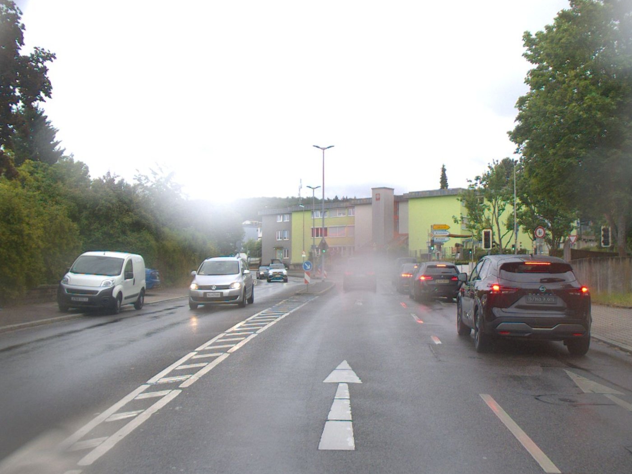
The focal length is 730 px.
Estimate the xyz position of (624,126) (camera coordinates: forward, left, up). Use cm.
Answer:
(2897, -1241, 422)

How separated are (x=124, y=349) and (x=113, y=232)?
74.7ft

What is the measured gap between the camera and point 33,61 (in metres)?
18.8

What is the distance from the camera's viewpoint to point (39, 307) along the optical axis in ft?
73.7

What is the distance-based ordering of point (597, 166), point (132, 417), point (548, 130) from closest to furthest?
point (132, 417), point (597, 166), point (548, 130)

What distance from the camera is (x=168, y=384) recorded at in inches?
329

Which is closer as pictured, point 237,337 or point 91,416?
point 91,416

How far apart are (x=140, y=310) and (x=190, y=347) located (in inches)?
464

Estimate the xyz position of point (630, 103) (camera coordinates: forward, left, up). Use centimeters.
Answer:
(2924, -1277, 515)

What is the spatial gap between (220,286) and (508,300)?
1319cm

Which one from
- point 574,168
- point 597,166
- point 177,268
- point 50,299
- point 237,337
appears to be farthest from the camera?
point 177,268

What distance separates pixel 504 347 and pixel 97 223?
26481mm

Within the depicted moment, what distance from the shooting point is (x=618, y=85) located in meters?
29.9

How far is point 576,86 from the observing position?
31.3 metres

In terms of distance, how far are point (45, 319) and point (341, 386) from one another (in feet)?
40.0

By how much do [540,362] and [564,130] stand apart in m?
22.8

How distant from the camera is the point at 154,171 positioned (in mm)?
74602

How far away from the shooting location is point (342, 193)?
32291 mm

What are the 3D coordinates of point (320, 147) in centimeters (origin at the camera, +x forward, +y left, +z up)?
(5761, -38, 677)

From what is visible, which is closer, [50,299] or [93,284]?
[93,284]

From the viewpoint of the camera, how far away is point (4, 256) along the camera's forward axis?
20.8 metres

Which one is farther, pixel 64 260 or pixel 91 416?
pixel 64 260

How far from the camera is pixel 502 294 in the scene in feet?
37.5
